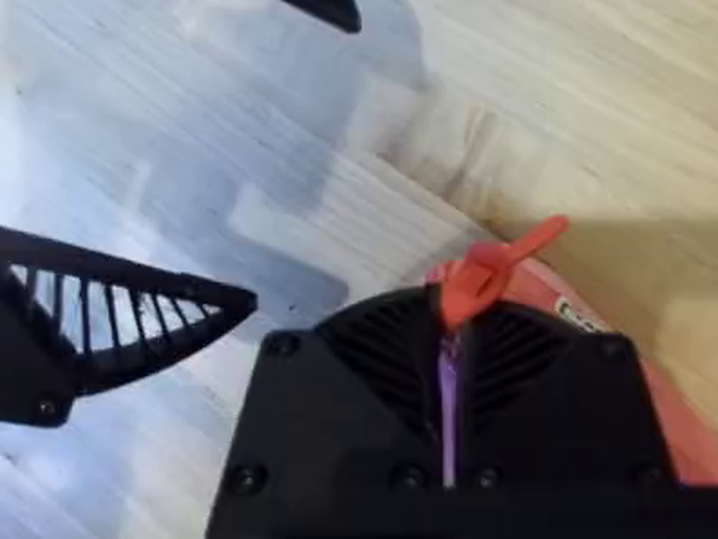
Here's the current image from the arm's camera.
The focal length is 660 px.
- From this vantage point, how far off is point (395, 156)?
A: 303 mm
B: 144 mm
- A
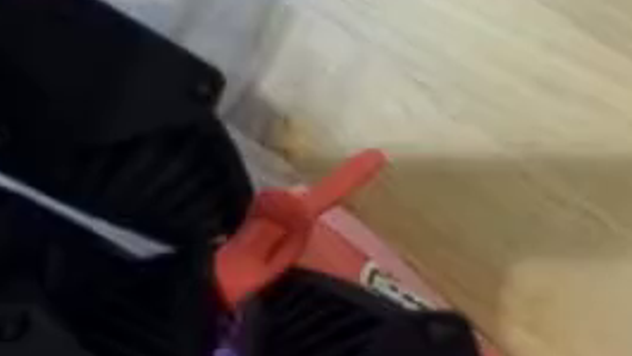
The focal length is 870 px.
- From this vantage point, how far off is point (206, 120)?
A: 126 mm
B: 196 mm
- B
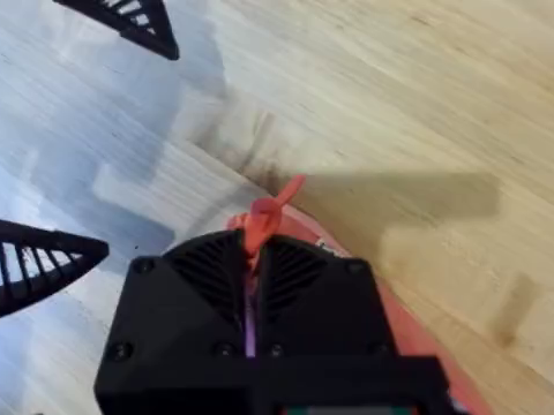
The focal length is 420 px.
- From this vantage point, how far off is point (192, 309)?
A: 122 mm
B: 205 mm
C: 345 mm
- A
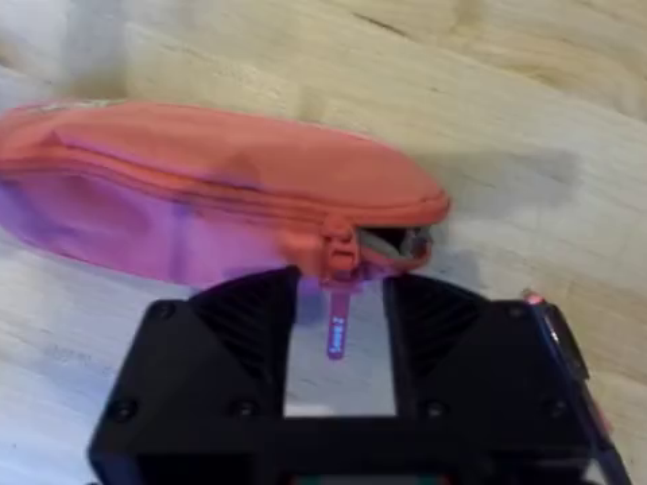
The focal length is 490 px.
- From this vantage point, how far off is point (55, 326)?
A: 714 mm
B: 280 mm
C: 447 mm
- B
